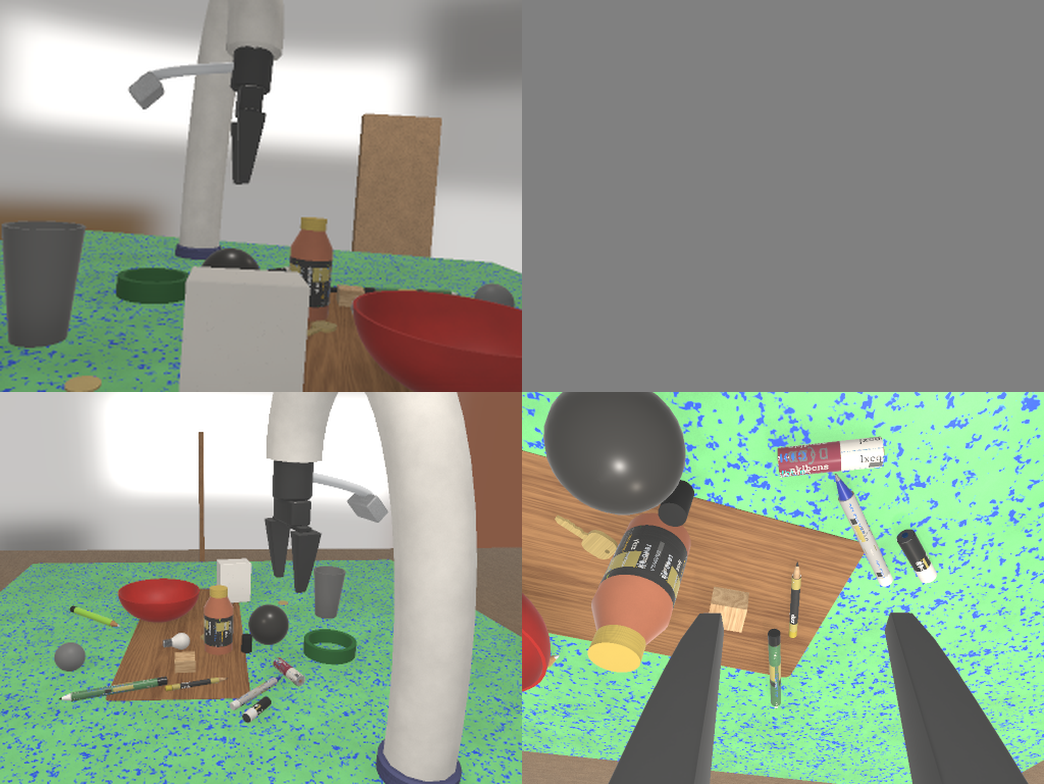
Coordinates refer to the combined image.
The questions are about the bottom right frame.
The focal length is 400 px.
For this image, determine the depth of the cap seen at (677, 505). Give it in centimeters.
25.8 centimeters
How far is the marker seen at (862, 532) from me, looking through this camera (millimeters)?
293 millimeters
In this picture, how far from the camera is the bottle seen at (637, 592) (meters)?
0.244 meters
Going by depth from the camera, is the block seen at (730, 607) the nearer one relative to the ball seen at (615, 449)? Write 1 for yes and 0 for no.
0
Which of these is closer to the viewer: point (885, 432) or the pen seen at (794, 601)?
Point (885, 432)
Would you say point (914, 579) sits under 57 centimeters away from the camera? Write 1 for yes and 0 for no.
1
